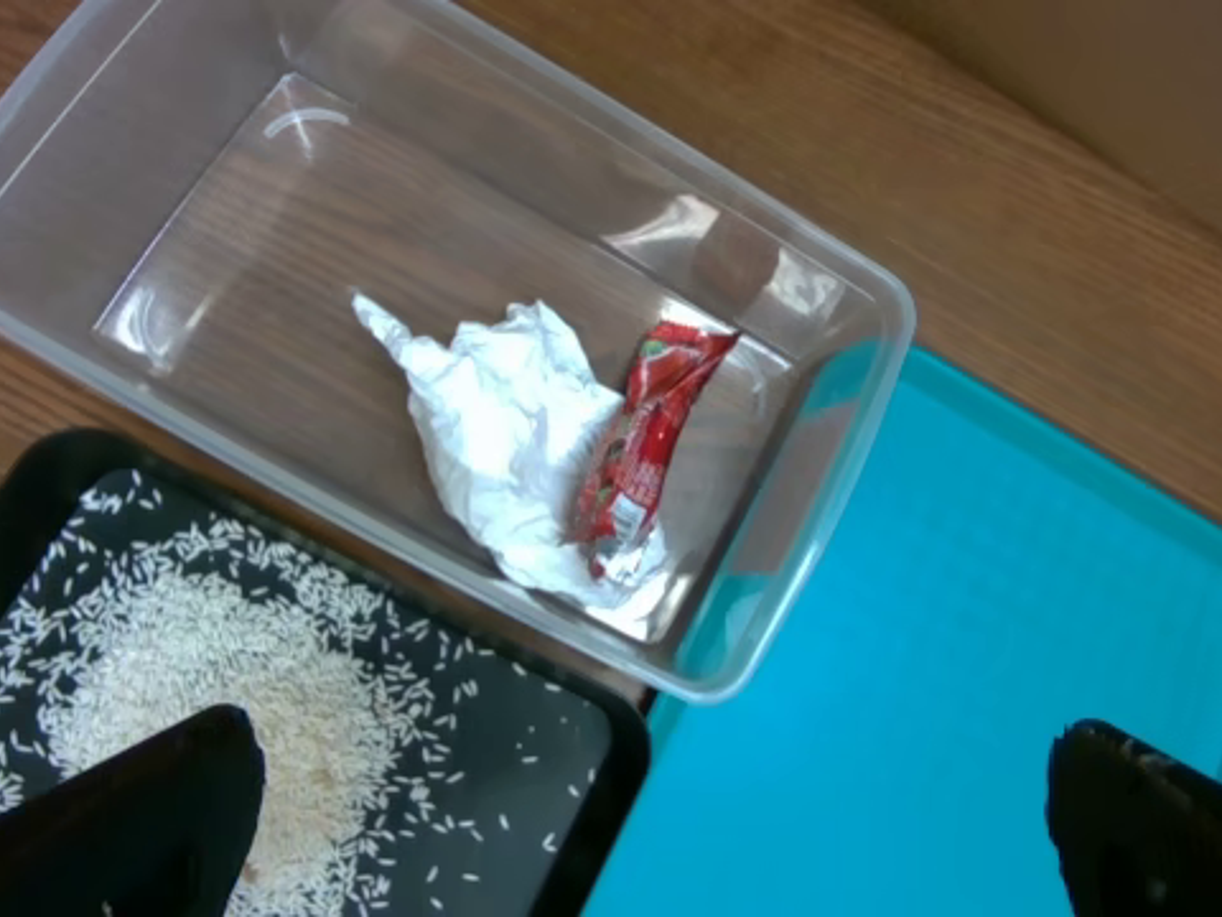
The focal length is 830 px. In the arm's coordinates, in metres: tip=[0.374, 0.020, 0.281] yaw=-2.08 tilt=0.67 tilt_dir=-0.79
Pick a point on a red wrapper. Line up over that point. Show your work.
Red wrapper: at (683, 352)
Where the gripper would land: (515, 650)
Offset right in the image ≈ 0.072 m
Offset up in the image ≈ 0.138 m
Image right, in the arm's axes = (cos(yaw), sin(yaw)) = (cos(-2.08), sin(-2.08)) = (-0.487, -0.873)
Image up, in the arm's axes = (-sin(yaw), cos(yaw)) = (0.873, -0.487)
Move = offset right × image right + offset up × image up = 0.072 × (-0.487, -0.873) + 0.138 × (0.873, -0.487) = (0.085, -0.130) m
New position = tip + move = (0.374, 0.020) + (0.085, -0.130) = (0.459, -0.110) m
Length of the move = √(0.085² + (-0.130)²) = 0.155 m
Lined up before the move (within 0.02 m)? 0.155 ≥ 0.02, so no
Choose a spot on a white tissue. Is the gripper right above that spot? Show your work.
White tissue: at (512, 408)
Where the gripper would land: (515, 650)
Offset right in the image ≈ -0.008 m
Offset up in the image ≈ 0.100 m
Image right, in the arm's axes = (cos(yaw), sin(yaw)) = (cos(-2.08), sin(-2.08)) = (-0.487, -0.873)
Image up, in the arm's axes = (-sin(yaw), cos(yaw)) = (0.873, -0.487)
Move = offset right × image right + offset up × image up = -0.008 × (-0.487, -0.873) + 0.100 × (0.873, -0.487) = (0.091, -0.042) m
New position = tip + move = (0.374, 0.020) + (0.091, -0.042) = (0.465, -0.022) m
Length of the move = √(0.091² + (-0.042)²) = 0.100 m
Lined up (within 0.02 m)? 0.100 ≥ 0.02, so no
